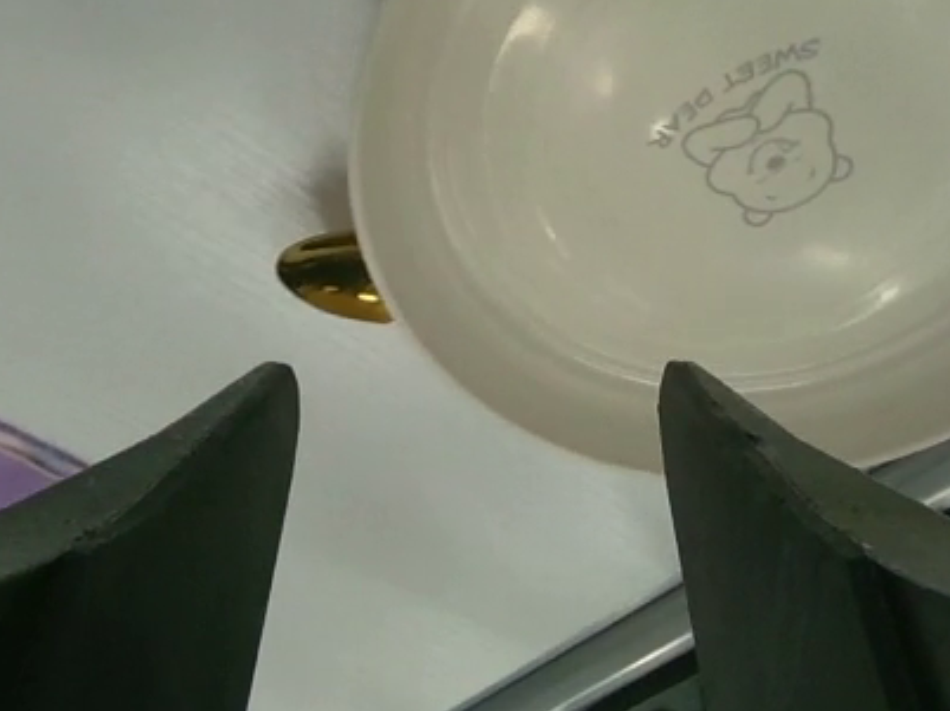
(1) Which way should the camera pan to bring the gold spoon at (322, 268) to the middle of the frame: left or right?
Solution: left
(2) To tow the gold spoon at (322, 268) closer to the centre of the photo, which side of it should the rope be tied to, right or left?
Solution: right
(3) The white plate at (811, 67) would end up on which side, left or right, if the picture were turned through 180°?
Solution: left
